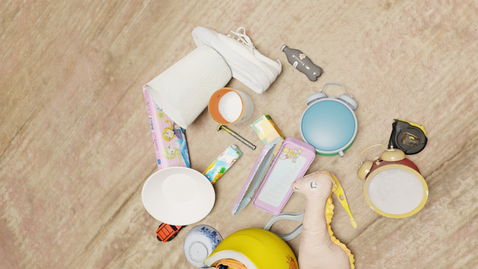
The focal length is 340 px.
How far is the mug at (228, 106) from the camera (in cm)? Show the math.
Opposite edges: (207, 106), (254, 106)
Real size ≈ 10.7 cm
Size in the image = 254 - 207 = 47 px
Depth = focal length * real size / size in the image = 340 * 10.7 / 47 = 77.4 cm
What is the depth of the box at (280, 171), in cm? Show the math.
Opposite edges: (303, 141), (265, 211)
Real size ≈ 17.4 cm
Size in the image = sqrt((303 - 265)^2 + (211 - 141)^2) = 80 px
Depth = focal length * real size / size in the image = 340 * 17.4 / 80 = 73.9 cm
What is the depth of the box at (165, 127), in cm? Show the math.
Opposite edges: (145, 85), (161, 169)
Real size ≈ 21.8 cm
Size in the image = sqrt((161 - 145)^2 + (169 - 85)^2) = 86 px
Depth = focal length * real size / size in the image = 340 * 21.8 / 86 = 86.2 cm
